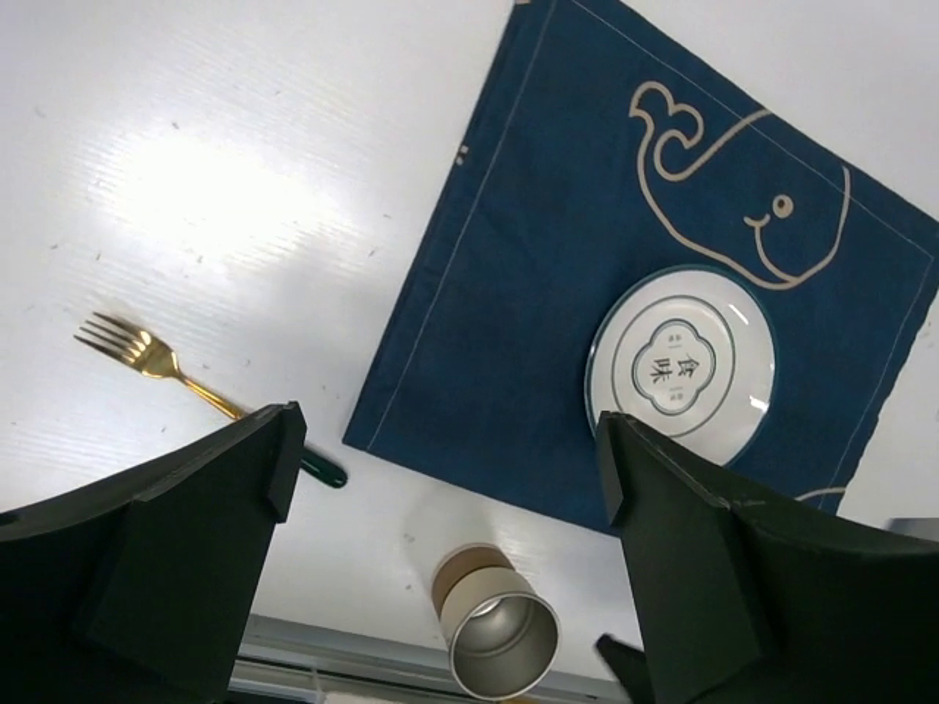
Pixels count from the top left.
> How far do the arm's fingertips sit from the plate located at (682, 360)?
~14 inches.
